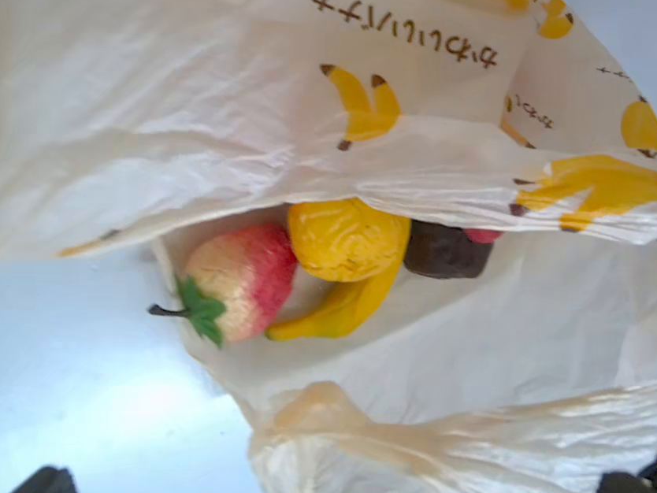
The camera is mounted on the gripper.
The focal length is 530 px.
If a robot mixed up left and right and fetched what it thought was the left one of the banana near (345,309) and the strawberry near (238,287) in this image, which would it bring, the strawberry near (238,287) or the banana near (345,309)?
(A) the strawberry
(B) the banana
B
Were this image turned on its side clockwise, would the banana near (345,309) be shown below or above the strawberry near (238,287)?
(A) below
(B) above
A
